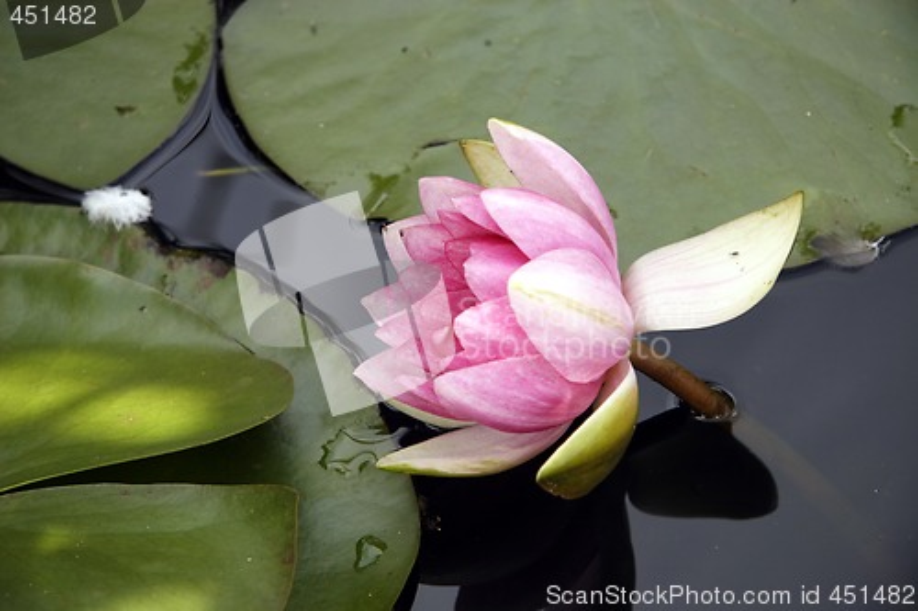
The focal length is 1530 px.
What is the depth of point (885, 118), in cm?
46.5
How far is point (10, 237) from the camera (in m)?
0.470
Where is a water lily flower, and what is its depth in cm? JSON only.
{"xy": [542, 311], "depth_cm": 36.7}
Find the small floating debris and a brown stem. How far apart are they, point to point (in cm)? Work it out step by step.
Small floating debris: at (116, 206), depth ≈ 48.9 cm
Brown stem: at (682, 382), depth ≈ 41.6 cm
Difference across the image ≈ 17.8 cm
Depth difference = 48.9 - 41.6 = 7.3 cm
Distance = √(difference across the image² + depth difference²) = √(17.8² + 7.3²) = 19.2 cm
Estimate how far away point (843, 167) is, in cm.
46.1
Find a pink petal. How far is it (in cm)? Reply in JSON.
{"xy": [470, 452], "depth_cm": 40.0}
